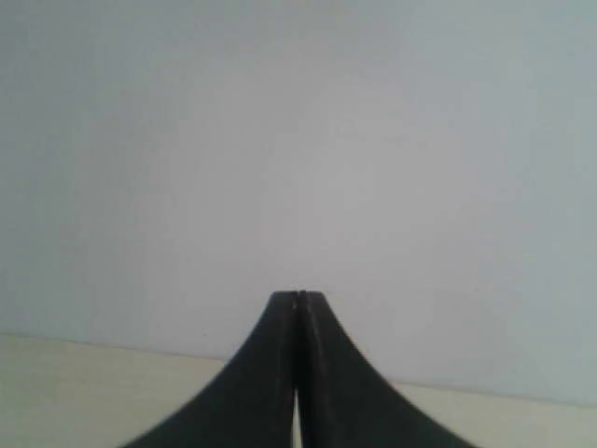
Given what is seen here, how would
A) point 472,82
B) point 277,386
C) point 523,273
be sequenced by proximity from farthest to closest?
point 523,273, point 472,82, point 277,386

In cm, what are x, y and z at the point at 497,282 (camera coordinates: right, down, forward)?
(27.3, 10.7, 62.9)

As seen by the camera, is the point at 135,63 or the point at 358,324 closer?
the point at 135,63

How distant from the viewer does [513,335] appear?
64.6 centimetres

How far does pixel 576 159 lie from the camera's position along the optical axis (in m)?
0.586

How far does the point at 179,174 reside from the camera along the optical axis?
61.2cm

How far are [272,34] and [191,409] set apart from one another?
0.555 metres

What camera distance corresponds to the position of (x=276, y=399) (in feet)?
0.233

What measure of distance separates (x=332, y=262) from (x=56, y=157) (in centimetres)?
39.5

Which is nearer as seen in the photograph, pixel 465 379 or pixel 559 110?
pixel 559 110

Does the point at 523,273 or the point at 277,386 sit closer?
the point at 277,386

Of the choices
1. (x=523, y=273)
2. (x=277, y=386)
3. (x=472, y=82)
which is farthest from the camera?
(x=523, y=273)

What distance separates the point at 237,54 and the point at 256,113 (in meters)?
0.075

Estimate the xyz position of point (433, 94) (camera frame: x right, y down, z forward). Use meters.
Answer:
(0.170, -0.135, 0.575)

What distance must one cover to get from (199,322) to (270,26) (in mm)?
414

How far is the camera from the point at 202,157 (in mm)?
605

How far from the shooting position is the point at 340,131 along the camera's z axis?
0.588 m

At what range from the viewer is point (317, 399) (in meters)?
0.073

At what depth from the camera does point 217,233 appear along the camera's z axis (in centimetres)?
62.9

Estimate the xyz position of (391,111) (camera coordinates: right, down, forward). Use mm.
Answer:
(119, -116, 581)

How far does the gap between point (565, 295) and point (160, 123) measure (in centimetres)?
58.7

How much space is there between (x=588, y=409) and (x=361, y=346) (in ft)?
1.155

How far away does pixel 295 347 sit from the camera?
94 millimetres
